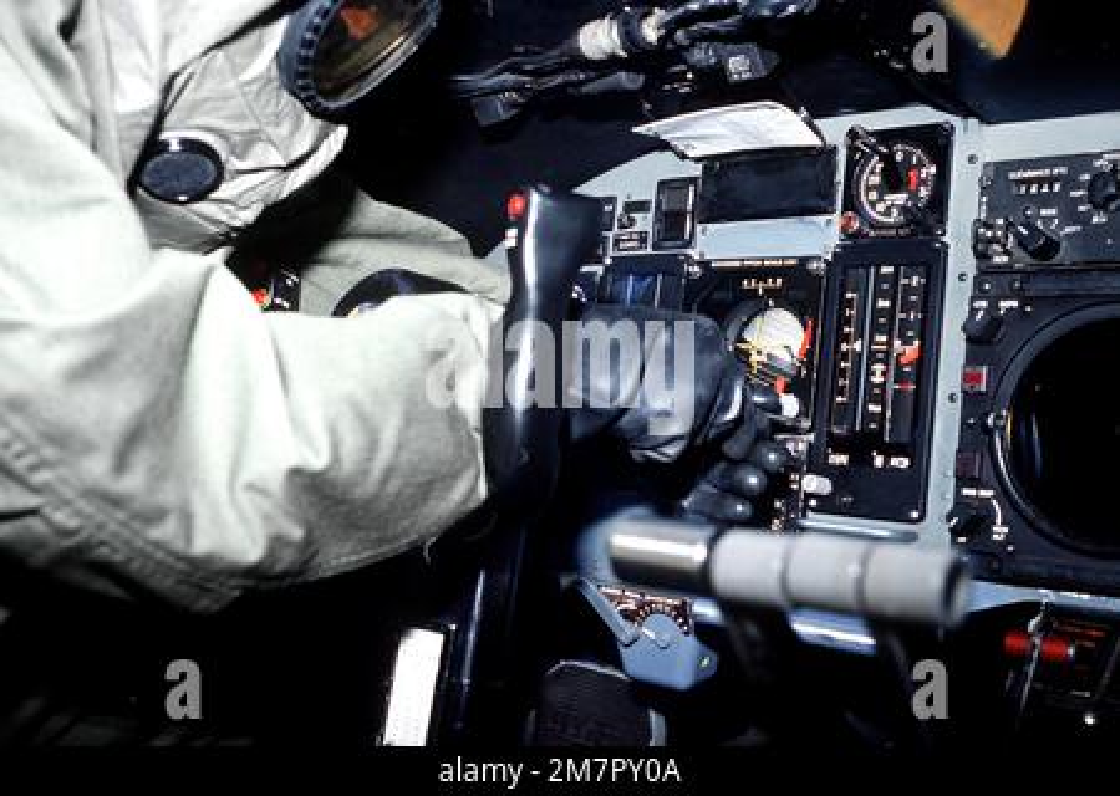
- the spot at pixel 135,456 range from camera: 57.4 cm
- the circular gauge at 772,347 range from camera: 103.4 cm
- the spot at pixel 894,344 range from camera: 94.9 cm
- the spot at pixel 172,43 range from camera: 65.5 cm
